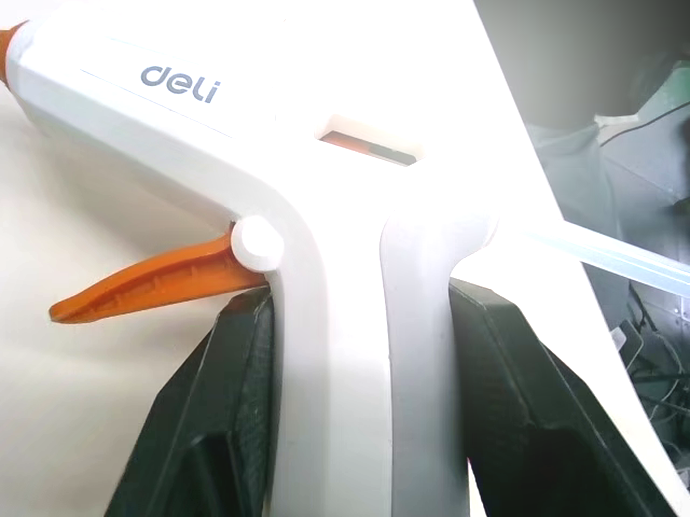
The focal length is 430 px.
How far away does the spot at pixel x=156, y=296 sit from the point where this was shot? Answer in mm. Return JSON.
{"estimate_mm": 86}

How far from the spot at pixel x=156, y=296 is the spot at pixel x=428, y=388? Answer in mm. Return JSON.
{"estimate_mm": 56}

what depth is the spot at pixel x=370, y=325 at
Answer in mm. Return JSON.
{"estimate_mm": 73}

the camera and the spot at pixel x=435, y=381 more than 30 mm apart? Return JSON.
{"estimate": true}

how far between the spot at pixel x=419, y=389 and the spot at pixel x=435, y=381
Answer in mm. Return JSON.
{"estimate_mm": 4}

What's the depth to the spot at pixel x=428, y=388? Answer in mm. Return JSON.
{"estimate_mm": 74}

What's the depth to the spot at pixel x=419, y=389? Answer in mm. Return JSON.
{"estimate_mm": 73}

